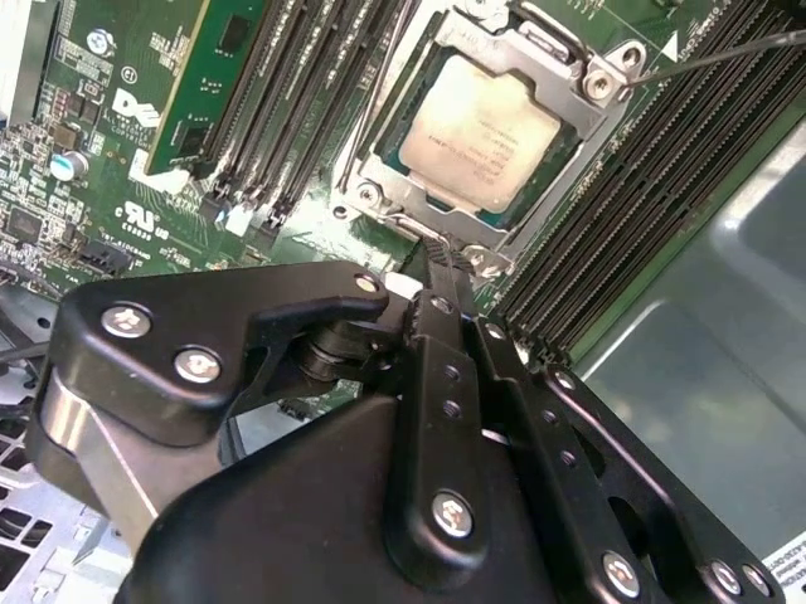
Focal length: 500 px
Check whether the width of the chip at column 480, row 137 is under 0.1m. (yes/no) Yes.
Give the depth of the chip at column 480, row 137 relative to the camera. 0.164m.
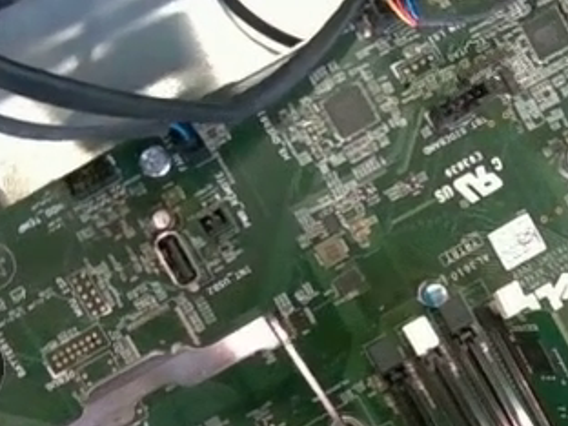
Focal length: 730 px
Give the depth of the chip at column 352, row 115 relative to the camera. 0.194m.
